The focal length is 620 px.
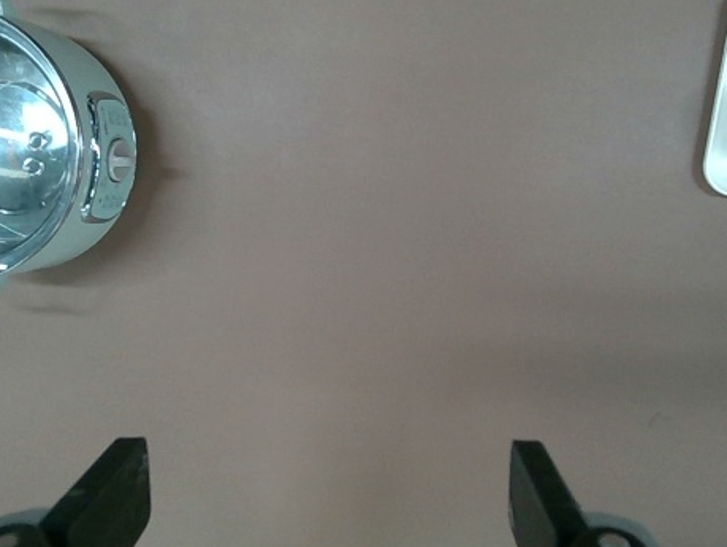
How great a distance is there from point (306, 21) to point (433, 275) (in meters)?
0.299

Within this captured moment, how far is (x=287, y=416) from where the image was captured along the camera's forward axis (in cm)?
69.5

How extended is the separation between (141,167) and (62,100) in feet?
0.466

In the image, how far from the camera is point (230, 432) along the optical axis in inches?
27.54

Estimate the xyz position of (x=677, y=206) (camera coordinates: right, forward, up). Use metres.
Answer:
(0.335, 0.647, 0.071)

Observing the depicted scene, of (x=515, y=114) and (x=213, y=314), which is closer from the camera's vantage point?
(x=515, y=114)

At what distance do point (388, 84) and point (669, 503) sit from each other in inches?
22.09

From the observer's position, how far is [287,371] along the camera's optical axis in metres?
0.686

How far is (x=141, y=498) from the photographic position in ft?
0.500

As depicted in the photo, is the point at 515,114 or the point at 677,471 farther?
the point at 677,471

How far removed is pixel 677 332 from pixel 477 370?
0.221 metres

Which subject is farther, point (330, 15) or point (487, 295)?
point (487, 295)

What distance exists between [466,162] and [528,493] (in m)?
0.542

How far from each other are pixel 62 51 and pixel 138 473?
51.3cm

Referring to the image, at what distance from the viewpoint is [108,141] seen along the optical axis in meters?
0.554

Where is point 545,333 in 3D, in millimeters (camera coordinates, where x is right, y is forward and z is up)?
(199, 673, -65)

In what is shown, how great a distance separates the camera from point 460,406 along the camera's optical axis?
2.257 feet

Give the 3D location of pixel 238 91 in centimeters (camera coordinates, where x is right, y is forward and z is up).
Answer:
(-13.2, 63.9, 19.3)

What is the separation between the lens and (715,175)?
63.3 centimetres

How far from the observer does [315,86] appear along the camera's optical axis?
63.6 centimetres

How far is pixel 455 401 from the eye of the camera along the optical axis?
0.687 meters
